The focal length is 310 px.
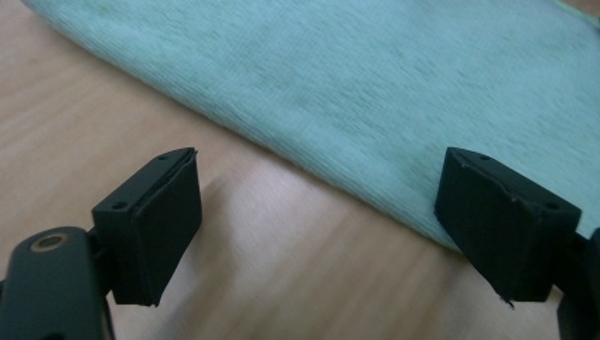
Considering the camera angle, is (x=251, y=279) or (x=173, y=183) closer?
(x=173, y=183)

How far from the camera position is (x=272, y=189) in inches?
4.33

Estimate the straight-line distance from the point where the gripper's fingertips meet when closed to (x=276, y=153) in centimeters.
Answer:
2.3

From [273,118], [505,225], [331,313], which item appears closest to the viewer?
[505,225]

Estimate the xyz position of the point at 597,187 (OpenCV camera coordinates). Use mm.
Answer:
(102, 6, 105)

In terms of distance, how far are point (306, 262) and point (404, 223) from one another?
0.036 metres

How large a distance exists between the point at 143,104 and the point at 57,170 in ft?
0.129

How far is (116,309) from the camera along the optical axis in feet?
0.297

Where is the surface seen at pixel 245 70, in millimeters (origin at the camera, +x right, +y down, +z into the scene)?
(-23, -42, 128)

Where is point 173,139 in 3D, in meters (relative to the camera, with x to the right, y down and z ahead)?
(-0.048, -0.012, 0.117)

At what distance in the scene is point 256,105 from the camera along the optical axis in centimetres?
12.1

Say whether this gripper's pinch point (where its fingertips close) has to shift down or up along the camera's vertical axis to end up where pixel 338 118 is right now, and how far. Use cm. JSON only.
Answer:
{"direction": "up", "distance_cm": 2.6}

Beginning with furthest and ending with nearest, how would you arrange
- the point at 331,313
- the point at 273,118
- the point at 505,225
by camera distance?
1. the point at 273,118
2. the point at 331,313
3. the point at 505,225

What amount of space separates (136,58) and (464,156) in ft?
0.420

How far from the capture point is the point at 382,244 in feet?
0.338

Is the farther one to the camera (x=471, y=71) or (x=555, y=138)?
(x=471, y=71)

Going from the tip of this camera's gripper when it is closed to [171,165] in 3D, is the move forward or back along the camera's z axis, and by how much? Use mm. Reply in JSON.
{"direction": "back", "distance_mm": 36}

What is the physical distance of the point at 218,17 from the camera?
0.449ft

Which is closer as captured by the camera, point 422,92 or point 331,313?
point 331,313

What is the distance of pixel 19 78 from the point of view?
0.127 m

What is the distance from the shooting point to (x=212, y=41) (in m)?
0.132

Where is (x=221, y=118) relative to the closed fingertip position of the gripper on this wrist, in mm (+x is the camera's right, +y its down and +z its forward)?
(-40, -28, 5)

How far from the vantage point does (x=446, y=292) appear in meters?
0.098

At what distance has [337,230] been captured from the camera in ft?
0.344

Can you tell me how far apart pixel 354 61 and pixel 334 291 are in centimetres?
9.2

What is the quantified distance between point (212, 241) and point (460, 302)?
8.3cm
